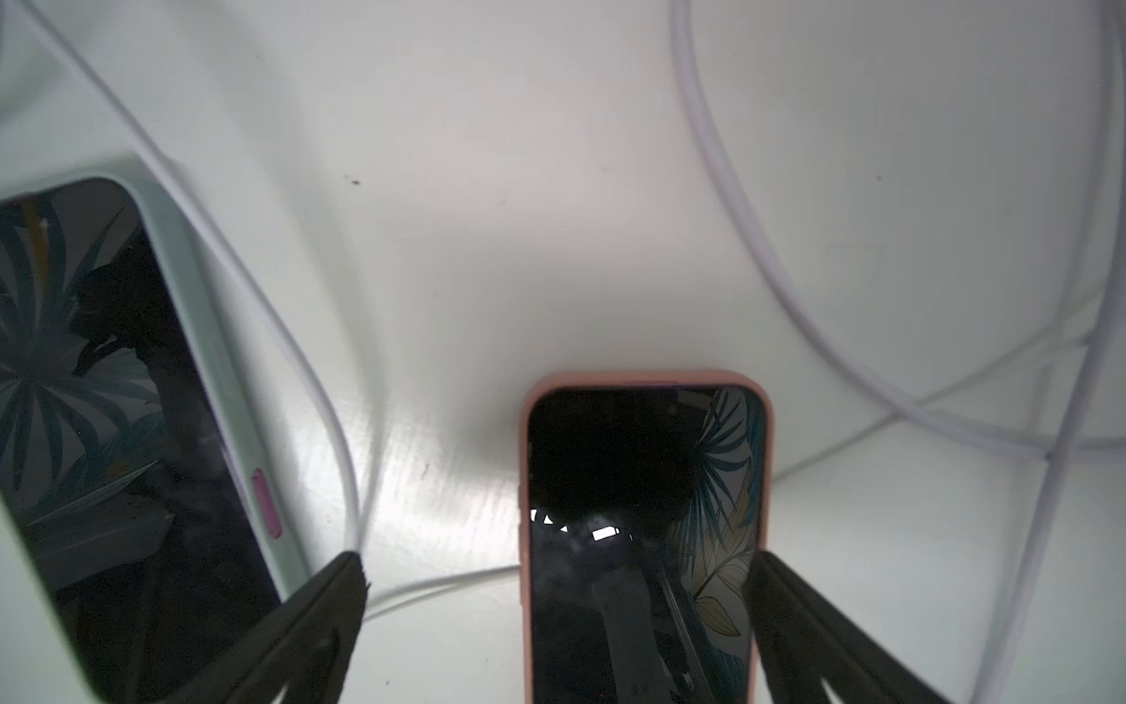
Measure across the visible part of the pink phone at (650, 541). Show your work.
Real size ≈ 7.3 cm
Edge pixels: (527, 541), (762, 542)
Size in the image = sqrt((762 - 527)^2 + (542 - 541)^2) = 235 px
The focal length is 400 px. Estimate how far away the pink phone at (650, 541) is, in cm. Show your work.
Distance = focal length * real size / size in the image = 400 * 7.3 / 235 = 12.4 cm
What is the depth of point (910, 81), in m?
0.118
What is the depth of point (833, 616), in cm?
7.2
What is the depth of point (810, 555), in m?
0.132
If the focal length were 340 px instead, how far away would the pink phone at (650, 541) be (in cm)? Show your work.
Distance = focal length * real size / size in the image = 340 * 7.3 / 235 = 10.6 cm
